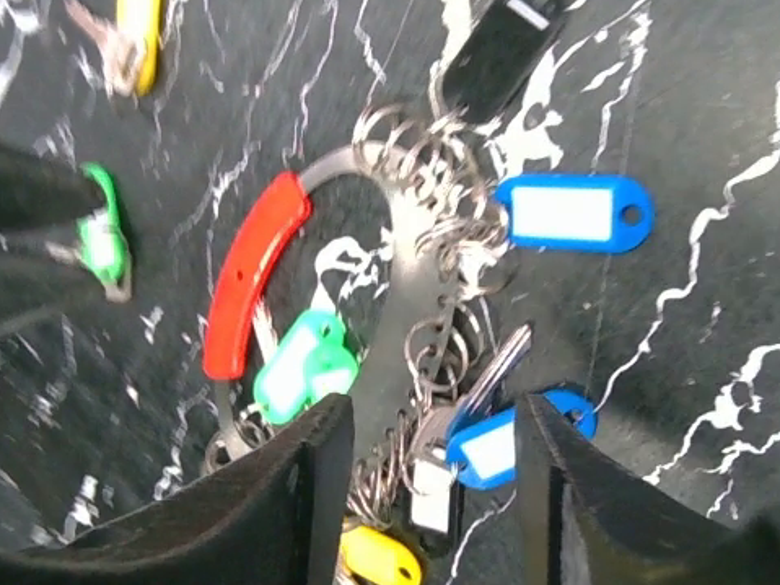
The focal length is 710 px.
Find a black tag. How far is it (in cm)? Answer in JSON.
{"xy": [515, 31], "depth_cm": 20.8}
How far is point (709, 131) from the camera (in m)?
0.19
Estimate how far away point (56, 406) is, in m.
0.32
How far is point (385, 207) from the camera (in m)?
0.24
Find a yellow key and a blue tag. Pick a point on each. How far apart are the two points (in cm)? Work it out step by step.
Yellow key: pixel (381, 561), depth ≈ 25.0 cm
Blue tag: pixel (574, 212), depth ≈ 20.5 cm
Gap across the image ≈ 13.1 cm
Depth gap = 25.0 − 20.5 = 4.5 cm
Straight-line distance = √(gap across the image² + depth gap²) = √(13.1² + 4.5²) = 13.9 cm
